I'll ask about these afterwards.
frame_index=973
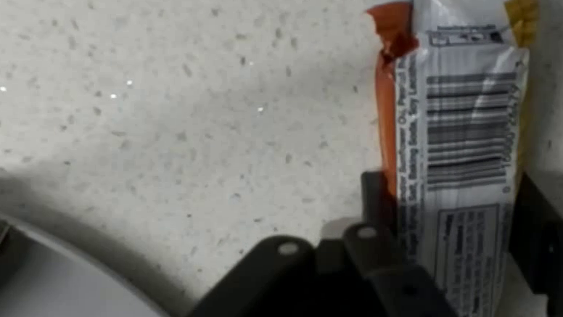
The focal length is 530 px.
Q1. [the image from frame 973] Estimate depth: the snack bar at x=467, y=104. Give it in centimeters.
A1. approx. 13.7 cm

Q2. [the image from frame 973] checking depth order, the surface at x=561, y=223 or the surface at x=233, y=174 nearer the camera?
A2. the surface at x=561, y=223

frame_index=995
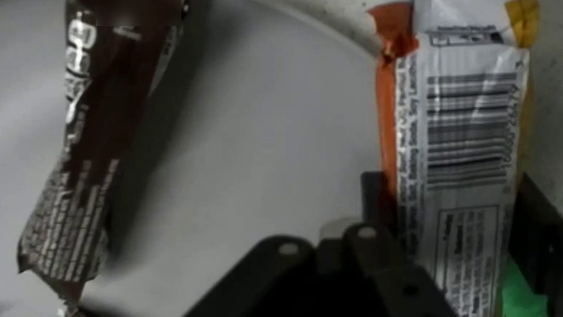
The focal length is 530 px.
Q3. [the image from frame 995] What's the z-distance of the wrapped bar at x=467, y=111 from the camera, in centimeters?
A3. approx. 13.6 cm

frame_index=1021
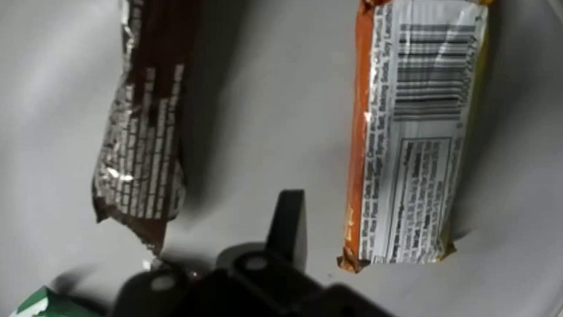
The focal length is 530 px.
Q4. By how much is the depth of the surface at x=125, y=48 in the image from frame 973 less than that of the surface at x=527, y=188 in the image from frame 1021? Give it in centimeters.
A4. 3.0 cm

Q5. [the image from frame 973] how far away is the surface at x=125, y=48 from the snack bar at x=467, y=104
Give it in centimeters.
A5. approx. 10.4 cm

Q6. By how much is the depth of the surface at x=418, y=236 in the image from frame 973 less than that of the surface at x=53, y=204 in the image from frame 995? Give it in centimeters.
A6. 4.4 cm

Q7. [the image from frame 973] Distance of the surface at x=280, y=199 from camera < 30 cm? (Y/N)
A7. Y

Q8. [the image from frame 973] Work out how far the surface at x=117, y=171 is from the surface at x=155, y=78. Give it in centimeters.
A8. approx. 3.6 cm

